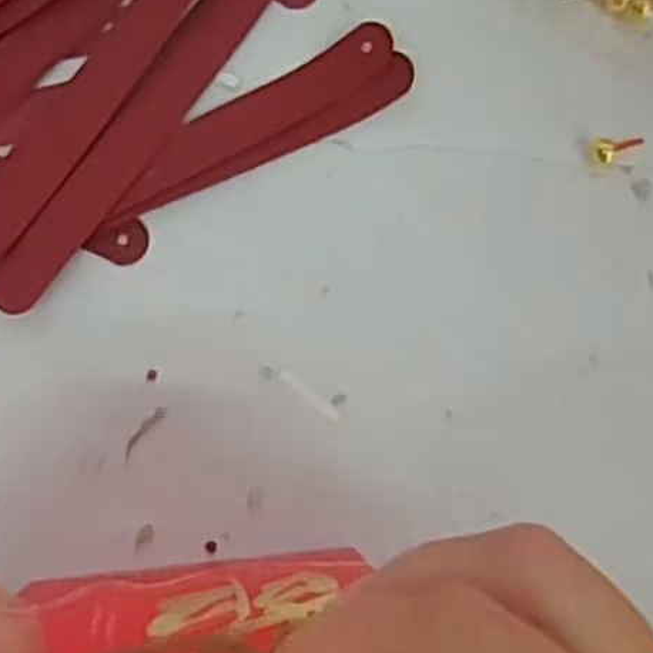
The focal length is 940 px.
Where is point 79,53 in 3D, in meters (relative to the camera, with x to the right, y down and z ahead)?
(-0.068, -0.075, 0.252)

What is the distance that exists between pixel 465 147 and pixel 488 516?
9.9 cm

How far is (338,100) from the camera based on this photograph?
256mm

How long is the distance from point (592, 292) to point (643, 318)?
0.050ft

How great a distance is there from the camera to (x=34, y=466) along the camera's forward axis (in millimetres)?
239

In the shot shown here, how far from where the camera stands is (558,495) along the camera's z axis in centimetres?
25.1

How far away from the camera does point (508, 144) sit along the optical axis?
0.859 ft

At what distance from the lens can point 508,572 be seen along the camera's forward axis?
13.8 centimetres

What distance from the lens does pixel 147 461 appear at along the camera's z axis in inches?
9.53

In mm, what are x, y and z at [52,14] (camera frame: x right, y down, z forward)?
(-76, -86, 253)

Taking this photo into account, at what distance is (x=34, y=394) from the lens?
0.243 meters

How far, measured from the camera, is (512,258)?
0.257 metres

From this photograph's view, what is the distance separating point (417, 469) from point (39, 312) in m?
0.108

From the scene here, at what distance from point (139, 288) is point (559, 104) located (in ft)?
0.413

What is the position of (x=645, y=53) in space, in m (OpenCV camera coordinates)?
(0.088, -0.076, 0.268)

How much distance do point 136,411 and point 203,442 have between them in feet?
0.064

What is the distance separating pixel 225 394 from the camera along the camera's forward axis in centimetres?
24.6

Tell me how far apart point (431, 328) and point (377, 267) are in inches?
0.86
